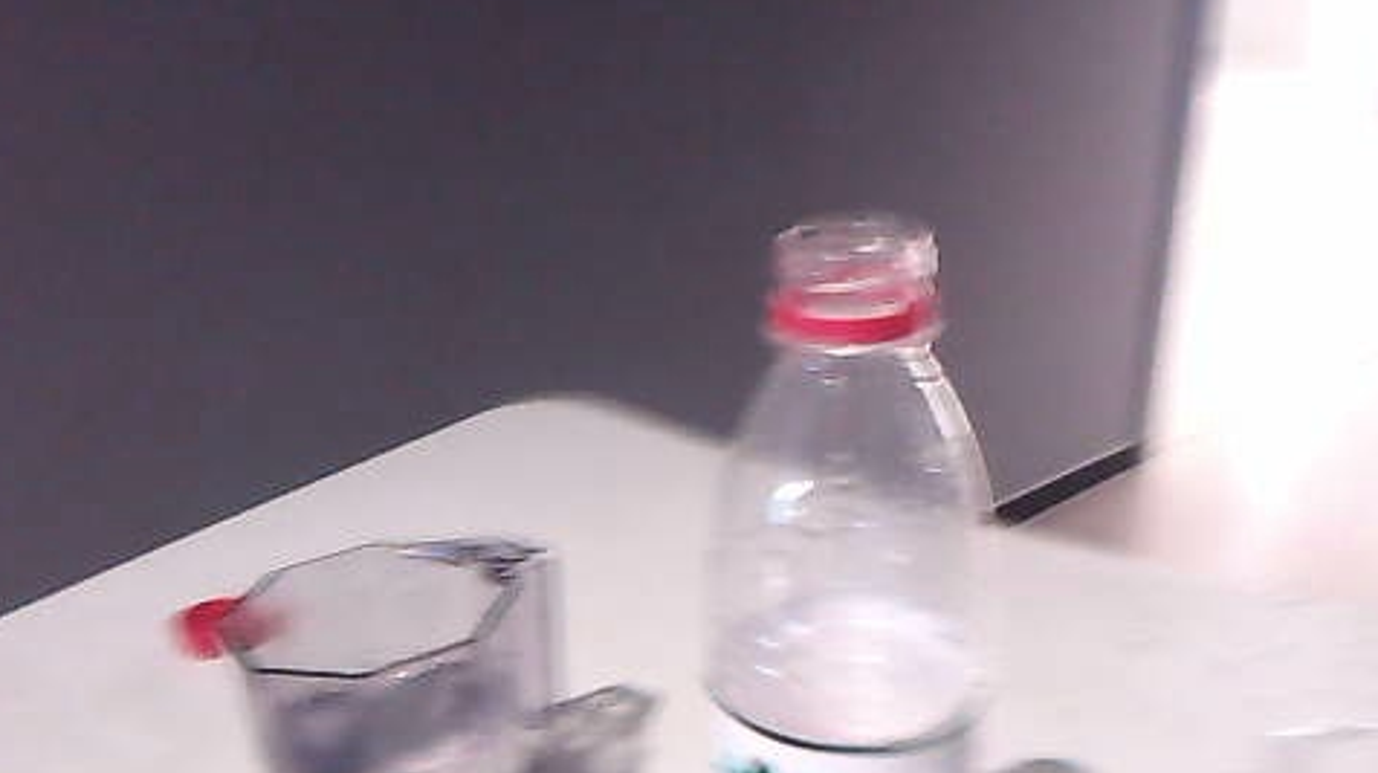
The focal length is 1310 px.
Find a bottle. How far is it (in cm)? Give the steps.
Location: (843, 676)
Opposite edges: (707, 671), (979, 679)
Size in pixels = sqrt((979 - 707)^2 + (679 - 671)^2) = 272 px
Physical size ≈ 6.0 cm
Depth = focal length * physical size / size in pixels = 1310 * 6.0 / 272 = 28.9 cm
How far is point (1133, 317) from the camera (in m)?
2.673
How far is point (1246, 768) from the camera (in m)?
0.490
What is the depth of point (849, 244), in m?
0.262
